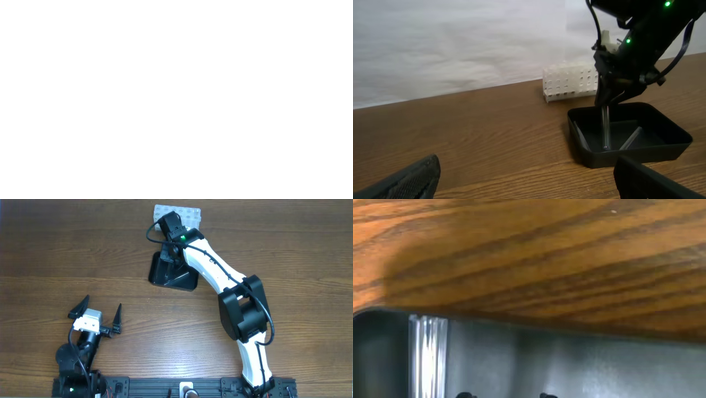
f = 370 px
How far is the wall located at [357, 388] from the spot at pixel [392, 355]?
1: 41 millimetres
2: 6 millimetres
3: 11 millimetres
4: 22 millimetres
4
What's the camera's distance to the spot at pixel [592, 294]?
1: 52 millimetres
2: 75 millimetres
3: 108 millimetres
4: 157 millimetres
4
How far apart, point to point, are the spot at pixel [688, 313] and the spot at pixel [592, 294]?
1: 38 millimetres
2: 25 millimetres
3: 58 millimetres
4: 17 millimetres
1
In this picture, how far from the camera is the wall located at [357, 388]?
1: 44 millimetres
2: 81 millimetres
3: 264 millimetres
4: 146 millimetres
4
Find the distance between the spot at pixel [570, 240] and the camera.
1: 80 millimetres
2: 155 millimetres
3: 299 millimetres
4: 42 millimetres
2
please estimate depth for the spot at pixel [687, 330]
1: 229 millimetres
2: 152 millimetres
2
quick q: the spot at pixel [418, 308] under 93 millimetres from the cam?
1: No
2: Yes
1
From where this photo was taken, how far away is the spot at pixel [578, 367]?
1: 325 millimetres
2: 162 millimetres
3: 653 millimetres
2
